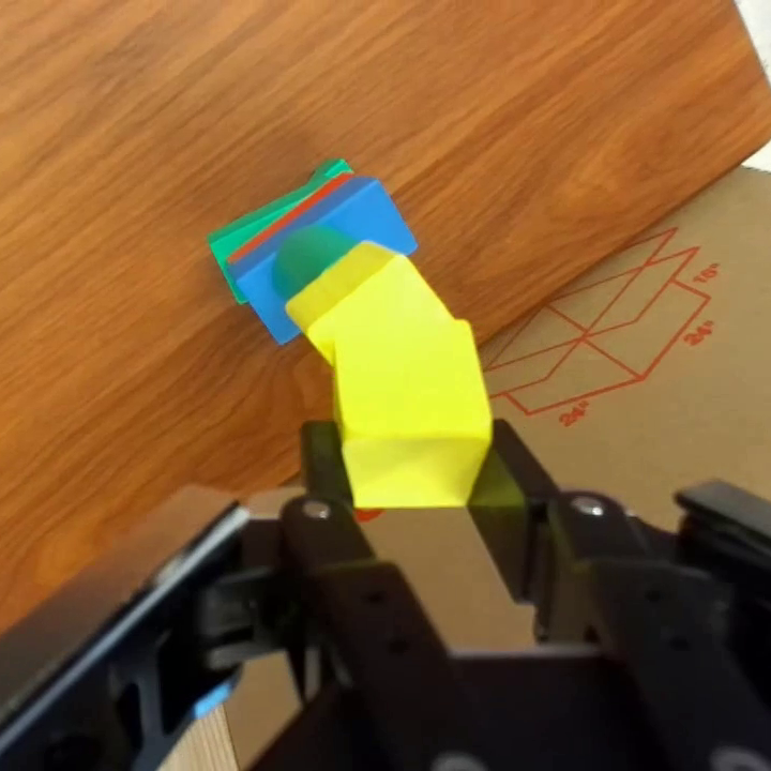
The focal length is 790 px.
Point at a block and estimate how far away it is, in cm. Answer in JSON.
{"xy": [414, 416], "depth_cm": 16.4}
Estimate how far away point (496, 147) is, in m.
0.386
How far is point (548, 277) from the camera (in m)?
0.408
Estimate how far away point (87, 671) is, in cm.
9.0
